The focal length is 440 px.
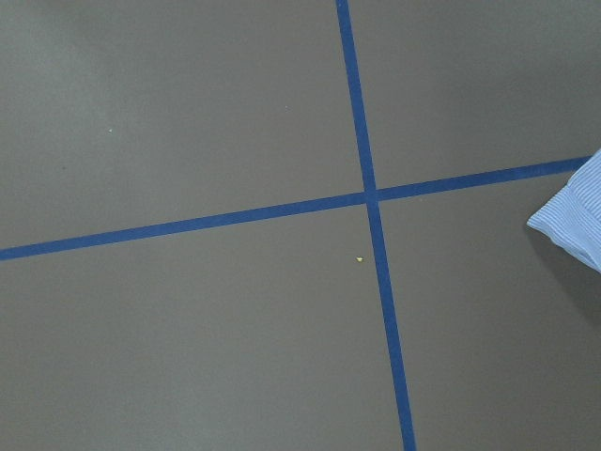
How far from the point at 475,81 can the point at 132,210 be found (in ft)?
1.012

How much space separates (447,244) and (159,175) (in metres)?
0.250

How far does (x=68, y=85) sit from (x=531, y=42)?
1.308 feet

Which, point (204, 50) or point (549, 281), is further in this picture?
point (204, 50)

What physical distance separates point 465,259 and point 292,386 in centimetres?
17.5

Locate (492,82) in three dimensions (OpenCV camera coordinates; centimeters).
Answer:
(15.6, -11.9, 35.5)

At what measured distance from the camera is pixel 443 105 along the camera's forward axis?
1.174 feet

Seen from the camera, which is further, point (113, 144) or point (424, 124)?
point (113, 144)

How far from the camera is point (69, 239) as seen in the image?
387 mm

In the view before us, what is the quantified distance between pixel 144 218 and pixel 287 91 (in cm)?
16.5

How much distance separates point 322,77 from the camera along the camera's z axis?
1.209 ft

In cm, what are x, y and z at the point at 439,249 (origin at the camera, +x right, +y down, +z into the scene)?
(11.3, 1.7, 35.4)

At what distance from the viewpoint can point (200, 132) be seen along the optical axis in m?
0.378

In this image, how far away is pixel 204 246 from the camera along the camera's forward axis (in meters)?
0.373

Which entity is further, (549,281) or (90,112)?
(90,112)

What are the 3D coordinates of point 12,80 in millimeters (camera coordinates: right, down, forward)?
(-264, -135, 397)

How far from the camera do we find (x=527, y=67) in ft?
1.155

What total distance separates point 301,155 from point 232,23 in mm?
131

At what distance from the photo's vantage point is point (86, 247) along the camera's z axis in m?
0.384

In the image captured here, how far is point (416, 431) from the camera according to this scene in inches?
13.79

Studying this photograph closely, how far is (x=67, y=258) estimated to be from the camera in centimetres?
38.6
